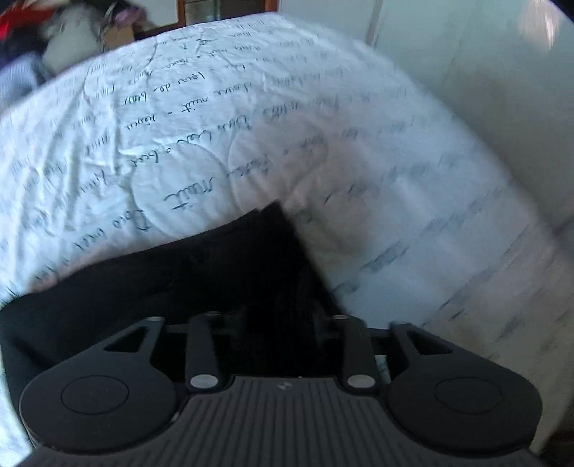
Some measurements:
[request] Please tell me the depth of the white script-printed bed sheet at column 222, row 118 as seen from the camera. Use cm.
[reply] 25.7cm
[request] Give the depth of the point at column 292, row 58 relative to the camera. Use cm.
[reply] 34.0cm
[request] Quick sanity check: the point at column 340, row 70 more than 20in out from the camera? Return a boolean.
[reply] false
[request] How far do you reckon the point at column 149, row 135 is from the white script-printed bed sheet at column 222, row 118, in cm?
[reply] 8.0cm
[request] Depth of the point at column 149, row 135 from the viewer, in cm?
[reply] 23.9cm
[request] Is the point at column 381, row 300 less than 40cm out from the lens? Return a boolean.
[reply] true
